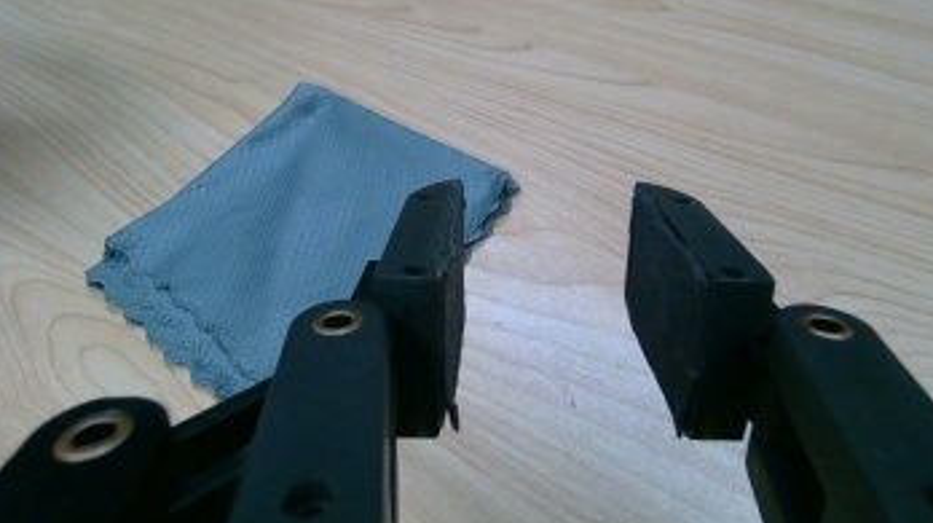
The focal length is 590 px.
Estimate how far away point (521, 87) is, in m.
0.274
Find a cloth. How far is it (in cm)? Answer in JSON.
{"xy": [296, 229], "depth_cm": 22.9}
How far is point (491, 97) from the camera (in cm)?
27.1
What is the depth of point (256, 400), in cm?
6.8
